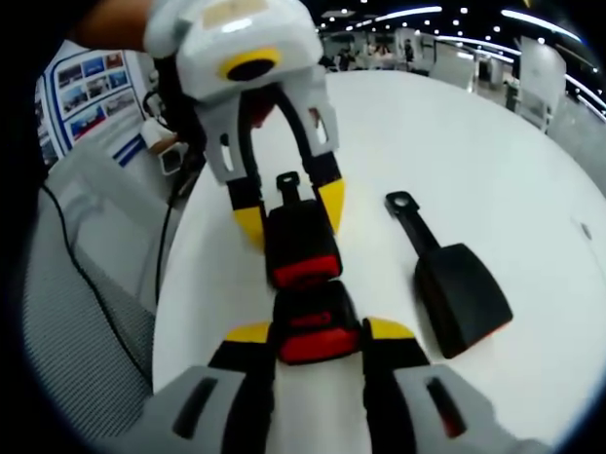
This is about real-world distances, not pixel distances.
Q1. Work out how far the spot at [207, 165] is from the spot at [402, 309]. Round it.
A1. Around 37 cm.

Q2. Are the camera and the spot at [440, 155] more than 41 cm apart?
A2. Nope.

Q3. Distance of the spot at [359, 310] relative to the spot at [474, 167]? Round it.
A3. Around 26 cm.

Q4. distance camera the spot at [402, 309]
Round it.
A4. Around 12 cm.

Q5. what is distance of the spot at [359, 310] to the camera
Round it.
A5. Around 13 cm.

Q6. Depth of the spot at [207, 165] minus depth of the spot at [474, 167]? Round it.
A6. Around 13 cm.

